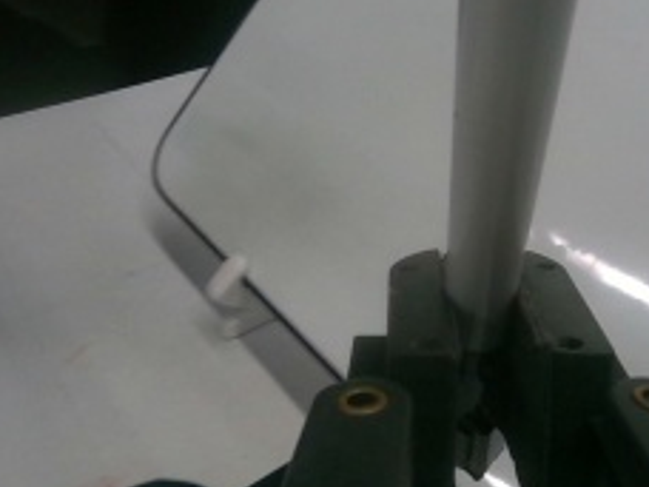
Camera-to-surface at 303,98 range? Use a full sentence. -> The photo places the surface at 303,98 at a depth of 30.0 centimetres.
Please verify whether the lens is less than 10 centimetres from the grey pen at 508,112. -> yes
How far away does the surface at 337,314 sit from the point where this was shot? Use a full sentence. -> From the lens, the surface at 337,314 is about 23.7 centimetres away.
